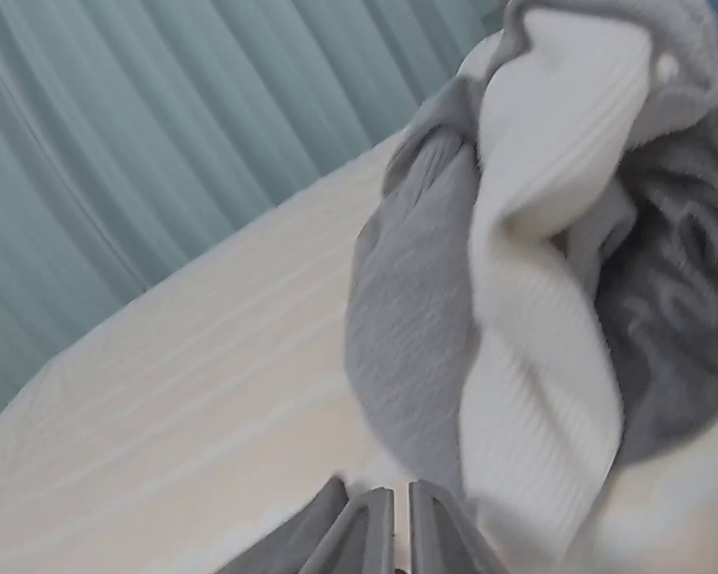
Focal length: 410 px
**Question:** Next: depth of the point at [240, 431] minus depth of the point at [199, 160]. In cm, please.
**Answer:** -108.2

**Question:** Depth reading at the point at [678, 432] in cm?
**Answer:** 9.6

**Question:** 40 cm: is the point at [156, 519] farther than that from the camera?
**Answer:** nope

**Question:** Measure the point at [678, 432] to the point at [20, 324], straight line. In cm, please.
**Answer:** 213.3

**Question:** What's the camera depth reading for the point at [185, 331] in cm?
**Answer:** 51.0

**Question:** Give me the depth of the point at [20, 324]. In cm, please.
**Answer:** 151.4

